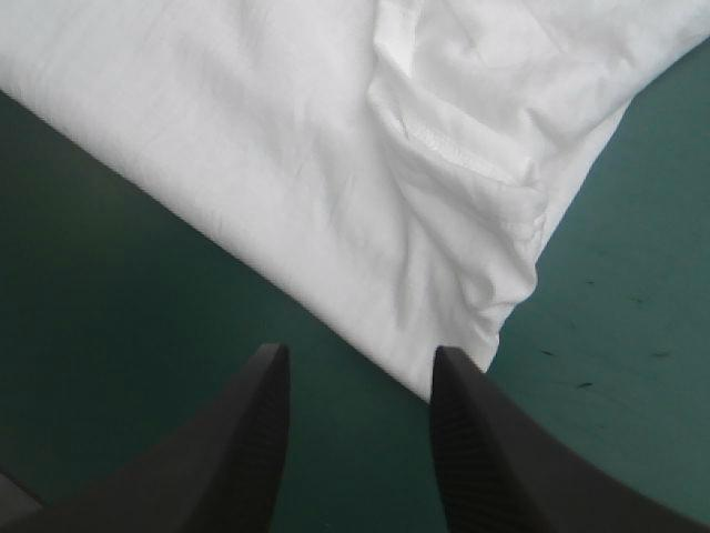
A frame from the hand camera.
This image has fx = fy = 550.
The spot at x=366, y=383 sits 23.8cm from the camera.
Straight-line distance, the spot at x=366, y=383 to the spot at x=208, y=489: 17.5cm.
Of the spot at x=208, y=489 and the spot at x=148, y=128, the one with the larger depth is the spot at x=148, y=128.
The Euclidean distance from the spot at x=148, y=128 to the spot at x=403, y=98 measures 11.4cm.
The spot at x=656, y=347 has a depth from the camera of 22.5cm.
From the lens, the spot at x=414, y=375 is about 23.0cm away.
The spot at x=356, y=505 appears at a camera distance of 23.6cm.
